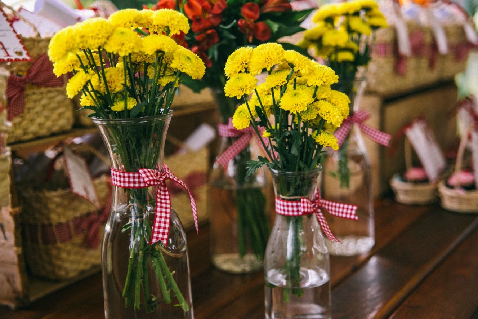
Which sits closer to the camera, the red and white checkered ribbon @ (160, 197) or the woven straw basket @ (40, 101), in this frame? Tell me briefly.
That's the red and white checkered ribbon.
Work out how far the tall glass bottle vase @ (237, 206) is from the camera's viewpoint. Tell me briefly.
Roughly 107.9 cm.
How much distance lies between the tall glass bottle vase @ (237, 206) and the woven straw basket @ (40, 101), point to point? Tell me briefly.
Just about 30.6 cm.
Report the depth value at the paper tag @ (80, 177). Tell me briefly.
The paper tag @ (80, 177) sits about 105.5 cm away.
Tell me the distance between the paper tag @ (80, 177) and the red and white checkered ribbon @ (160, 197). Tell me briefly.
Close to 23.6 cm.
